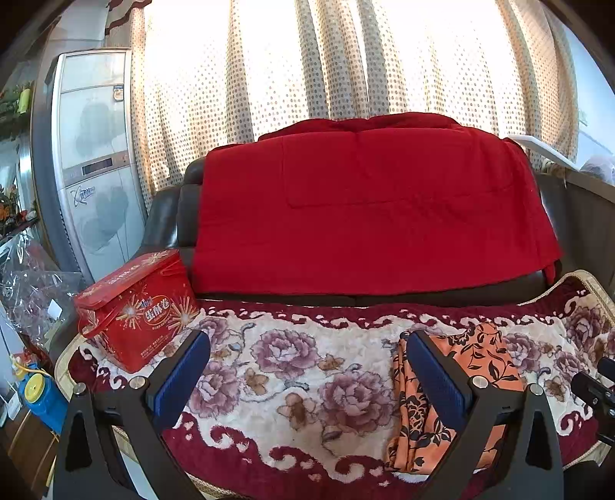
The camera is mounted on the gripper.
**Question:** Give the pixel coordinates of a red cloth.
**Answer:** <365, 212>

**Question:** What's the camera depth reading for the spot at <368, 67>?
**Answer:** Somewhere near 664mm.

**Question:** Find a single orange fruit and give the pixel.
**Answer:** There isn't a single orange fruit in this view.

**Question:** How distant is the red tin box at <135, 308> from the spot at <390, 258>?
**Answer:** 663mm or so.

